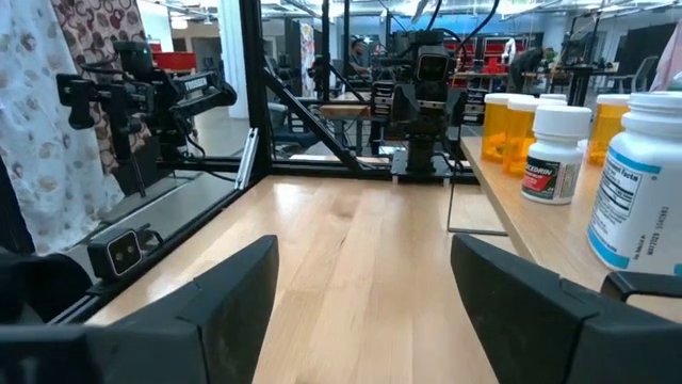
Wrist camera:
Seen from the camera, the spot at pixel (338,152) lies at a depth of 788 mm.
Seen from the camera, the spot at pixel (344,178) lies at a depth of 797 mm.
Seen from the camera, the spot at pixel (46,84) lies at a depth of 2038 mm.
